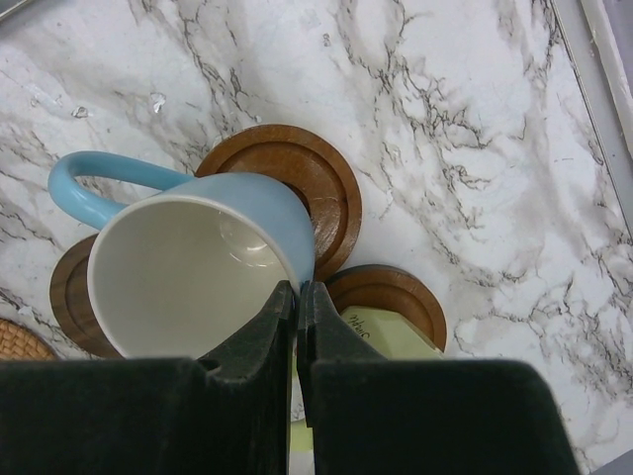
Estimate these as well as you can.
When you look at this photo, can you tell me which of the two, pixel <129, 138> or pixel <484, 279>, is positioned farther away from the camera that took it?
pixel <484, 279>
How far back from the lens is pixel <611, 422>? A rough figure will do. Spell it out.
thirty-three centimetres
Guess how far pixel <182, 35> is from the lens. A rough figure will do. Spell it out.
twenty-two centimetres
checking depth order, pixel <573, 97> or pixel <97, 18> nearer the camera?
pixel <97, 18>
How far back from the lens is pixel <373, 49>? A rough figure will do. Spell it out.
twenty-four centimetres
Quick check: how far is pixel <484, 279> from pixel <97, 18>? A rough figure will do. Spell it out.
thirty centimetres
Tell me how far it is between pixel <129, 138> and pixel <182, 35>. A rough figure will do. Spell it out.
seven centimetres
